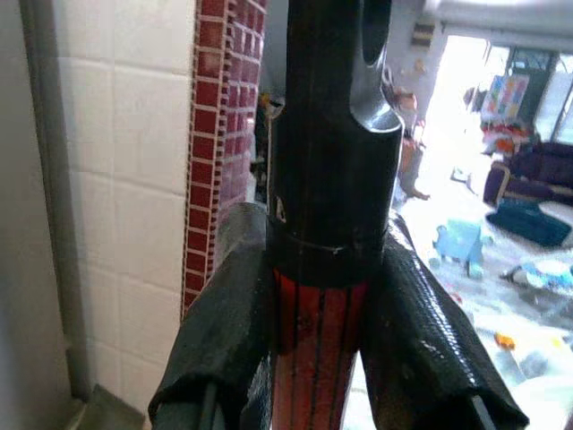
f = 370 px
Question: distance from camera to point (184, 263)? Use a full sentence.
Answer: As far as I can tell, point (184, 263) is 756 mm from the camera.

Question: Where along the depth axis is point (204, 236), counting from the camera? Use a full sentence.
Answer: In this image, the depth of point (204, 236) is roughly 719 mm.

Question: Find the distance between point (285, 363) and the camera. Use a full sentence.
Answer: The camera depth at point (285, 363) is 83 mm.

Question: What is the distance between the camera and point (67, 393)? Use a full sentence.
Answer: The image puts point (67, 393) at a depth of 857 mm.

Question: Estimate the camera's range to point (113, 247). Use a full sentence.
Answer: Measured from the camera, point (113, 247) is 808 mm away.

Question: Camera-to-point (90, 402) range? Use a full sentence.
Answer: Point (90, 402) has a depth from the camera of 950 mm.

Question: distance from camera to point (77, 368)? Use a full sentence.
Answer: The distance between the lens and point (77, 368) is 893 mm.

